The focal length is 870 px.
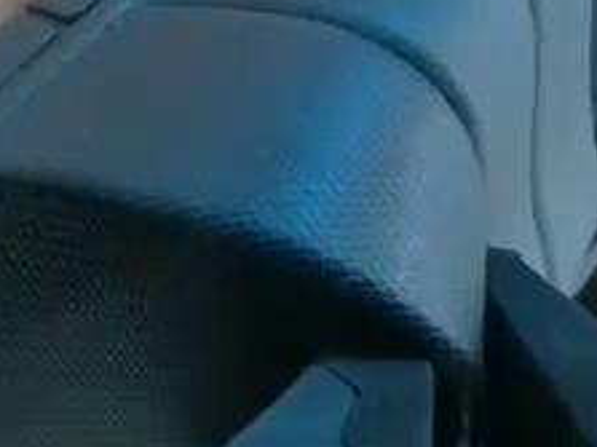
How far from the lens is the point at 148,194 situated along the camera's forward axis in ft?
0.289

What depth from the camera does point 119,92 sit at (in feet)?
0.324

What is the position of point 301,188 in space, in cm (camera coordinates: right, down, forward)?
(0.0, -0.4, 8.6)

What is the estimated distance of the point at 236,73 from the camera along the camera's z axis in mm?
96

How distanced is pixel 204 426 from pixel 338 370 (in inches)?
2.94

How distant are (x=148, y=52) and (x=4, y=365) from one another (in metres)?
0.053

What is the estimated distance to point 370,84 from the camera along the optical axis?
0.095 m

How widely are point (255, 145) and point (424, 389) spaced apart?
0.104ft

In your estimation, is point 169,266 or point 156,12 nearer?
point 156,12

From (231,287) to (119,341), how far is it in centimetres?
1.9

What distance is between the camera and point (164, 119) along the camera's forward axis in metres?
0.094

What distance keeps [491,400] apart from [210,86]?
44 millimetres

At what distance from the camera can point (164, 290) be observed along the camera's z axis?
0.130m

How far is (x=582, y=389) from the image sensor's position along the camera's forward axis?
2.73 inches

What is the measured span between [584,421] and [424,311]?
0.97 inches

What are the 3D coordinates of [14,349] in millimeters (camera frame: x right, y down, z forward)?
(-39, 17, 128)

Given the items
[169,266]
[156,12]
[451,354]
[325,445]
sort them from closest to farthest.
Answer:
[325,445] → [451,354] → [156,12] → [169,266]

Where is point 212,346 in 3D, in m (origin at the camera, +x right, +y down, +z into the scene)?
(-0.013, 0.018, 0.135)

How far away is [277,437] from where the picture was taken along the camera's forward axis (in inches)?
2.55

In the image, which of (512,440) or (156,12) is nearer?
(512,440)

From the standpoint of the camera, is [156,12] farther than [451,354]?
Yes

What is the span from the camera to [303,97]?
0.093 metres

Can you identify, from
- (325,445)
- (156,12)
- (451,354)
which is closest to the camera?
(325,445)
